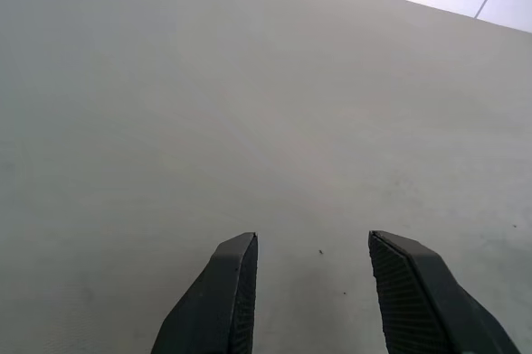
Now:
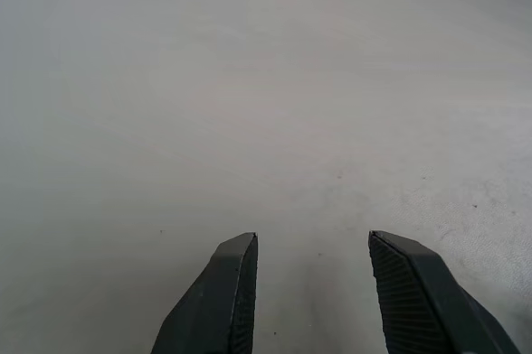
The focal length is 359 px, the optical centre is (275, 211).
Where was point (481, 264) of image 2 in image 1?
[517, 298]
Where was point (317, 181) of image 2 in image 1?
[362, 199]
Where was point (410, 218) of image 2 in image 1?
[449, 245]
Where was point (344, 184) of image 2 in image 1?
[388, 204]
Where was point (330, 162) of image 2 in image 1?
[376, 182]
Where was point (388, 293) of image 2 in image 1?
on the gripper
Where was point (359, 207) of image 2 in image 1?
[401, 228]
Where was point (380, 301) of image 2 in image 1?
on the gripper
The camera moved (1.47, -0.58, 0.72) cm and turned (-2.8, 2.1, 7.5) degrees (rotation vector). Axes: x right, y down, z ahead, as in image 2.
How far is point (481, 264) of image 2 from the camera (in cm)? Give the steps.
In image 1: (517, 298)
Lens distortion: small
Corrected for the turn = (517, 298) rotated by (2.8, -2.1, -7.5) degrees = (504, 248)
Disparity in x = 504 - 481 = 23 px
Pixels from centre = 504 - 275 = 229 px
Depth = (focal length × move right - pixels from centre × move ahead) / disparity = (359 × 1.47 - 229 × 0.72) / 23 = (527.73 - 164.88) / 23 = 362.85 / 23 = 15.8 cm
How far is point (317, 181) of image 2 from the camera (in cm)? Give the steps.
In image 1: (362, 199)
Lens distortion: small
Corrected for the turn = (362, 199) rotated by (2.8, -2.1, -7.5) degrees = (345, 171)
Disparity in x = 345 - 317 = 28 px
Pixels from centre = 345 - 275 = 70 px
Depth = (focal length × move right - pixels from centre × move ahead) / disparity = (359 × 1.47 - 70 × 0.72) / 28 = (527.73 - 50.4) / 28 = 477.33 / 28 = 17.0 cm
